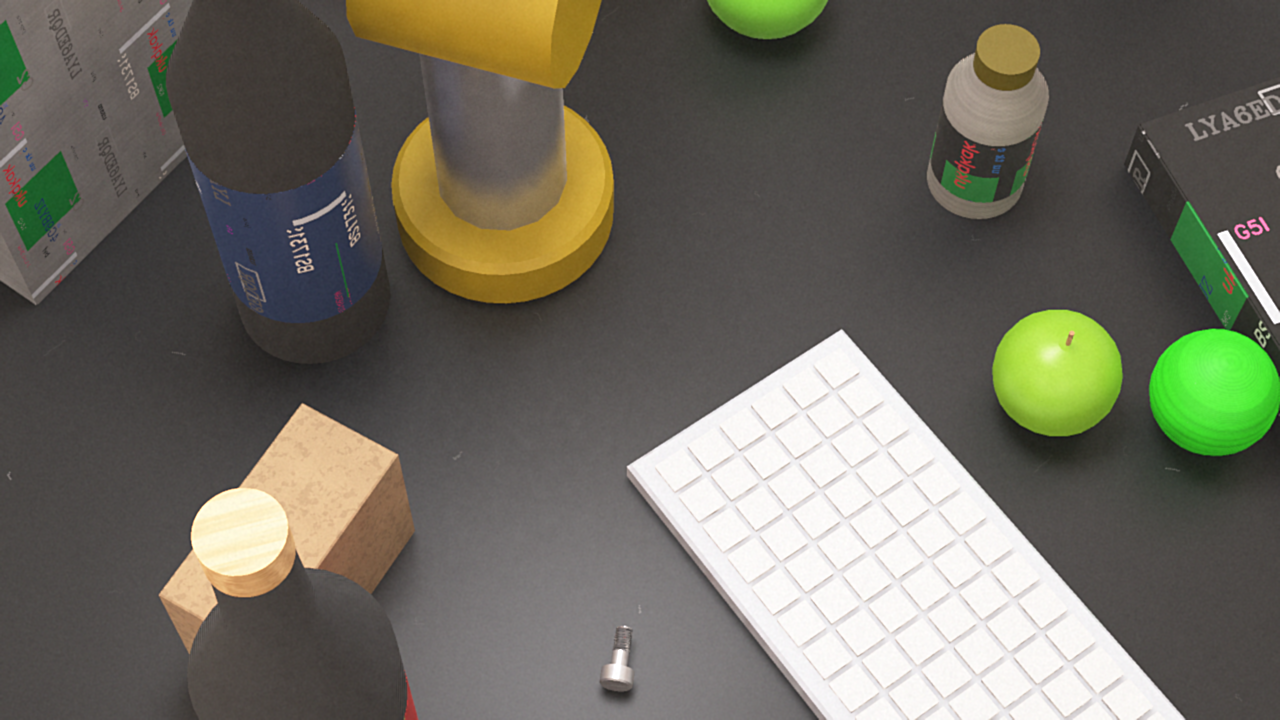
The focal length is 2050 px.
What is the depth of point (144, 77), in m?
1.002
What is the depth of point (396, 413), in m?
1.000
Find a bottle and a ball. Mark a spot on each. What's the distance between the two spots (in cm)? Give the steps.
Bottle: at (989, 125), depth ≈ 99.0 cm
Ball: at (1214, 392), depth ≈ 94.4 cm
Offset across the image ≈ 16.0 cm
Depth offset = 99.0 - 94.4 = 4.6 cm
Straight-line distance = √(offset across the image² + depth offset²) = √(16.0² + 4.6²) = 16.6 cm
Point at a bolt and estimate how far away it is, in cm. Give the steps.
Pixel: (618, 667)
Edges: (615, 690), (624, 626)
Apparent span = √((624 - 615)² + (690 - 626)²) = 65 px
Physical span ≈ 3.0 cm
Distance = focal length × physical span / apparent span = 2050 × 3.0 / 65 = 94.6 cm
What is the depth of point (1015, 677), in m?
0.917
